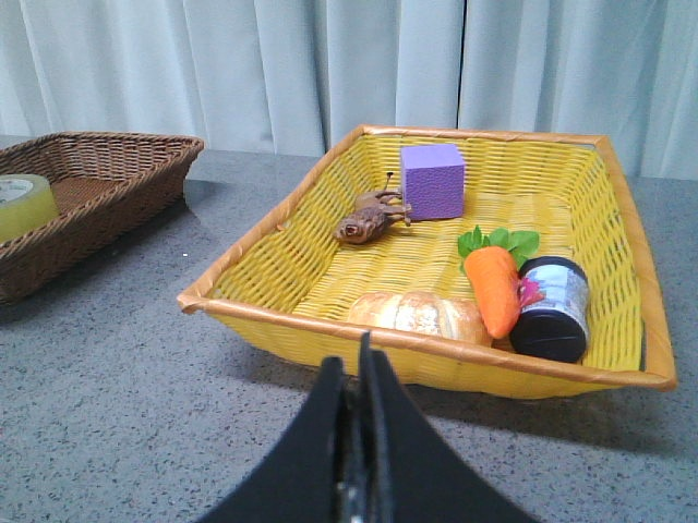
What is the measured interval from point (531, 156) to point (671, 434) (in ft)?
1.16

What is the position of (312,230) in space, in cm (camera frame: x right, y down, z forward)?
(-3.1, -1.7, 50.7)

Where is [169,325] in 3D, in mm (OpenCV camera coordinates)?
(-142, 62, 436)

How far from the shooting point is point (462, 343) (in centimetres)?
30.0

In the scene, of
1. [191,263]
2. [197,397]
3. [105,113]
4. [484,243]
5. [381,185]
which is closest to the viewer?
[197,397]

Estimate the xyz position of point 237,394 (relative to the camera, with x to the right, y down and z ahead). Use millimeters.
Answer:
(-73, 98, 362)

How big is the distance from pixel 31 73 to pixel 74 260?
0.58m

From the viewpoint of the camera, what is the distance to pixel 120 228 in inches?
22.23

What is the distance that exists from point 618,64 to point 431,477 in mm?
726

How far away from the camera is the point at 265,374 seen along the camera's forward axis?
0.38 meters

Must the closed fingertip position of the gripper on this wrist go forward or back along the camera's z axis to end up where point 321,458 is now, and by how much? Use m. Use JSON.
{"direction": "back", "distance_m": 0.041}

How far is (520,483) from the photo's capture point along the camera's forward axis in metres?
0.29

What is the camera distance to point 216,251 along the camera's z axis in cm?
55.2

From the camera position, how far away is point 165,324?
0.44 m

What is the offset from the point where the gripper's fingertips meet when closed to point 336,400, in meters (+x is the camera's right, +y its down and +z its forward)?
(-0.005, -0.006, -0.025)

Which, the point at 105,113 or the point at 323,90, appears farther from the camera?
the point at 105,113

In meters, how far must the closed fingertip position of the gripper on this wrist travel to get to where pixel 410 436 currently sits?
0.04

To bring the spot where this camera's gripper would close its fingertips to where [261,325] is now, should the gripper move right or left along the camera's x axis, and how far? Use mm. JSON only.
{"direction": "left", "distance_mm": 56}

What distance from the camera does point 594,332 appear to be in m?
0.36

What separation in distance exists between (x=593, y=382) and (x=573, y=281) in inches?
4.25

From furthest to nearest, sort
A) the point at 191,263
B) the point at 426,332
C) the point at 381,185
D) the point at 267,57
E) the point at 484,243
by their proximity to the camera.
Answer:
the point at 267,57
the point at 381,185
the point at 191,263
the point at 484,243
the point at 426,332

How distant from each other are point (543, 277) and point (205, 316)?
26.6 centimetres

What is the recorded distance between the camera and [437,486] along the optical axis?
0.222 ft

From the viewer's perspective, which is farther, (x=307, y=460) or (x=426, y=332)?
(x=426, y=332)

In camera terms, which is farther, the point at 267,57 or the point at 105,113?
the point at 105,113

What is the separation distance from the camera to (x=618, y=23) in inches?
25.29

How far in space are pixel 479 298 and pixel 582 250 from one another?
0.17 metres
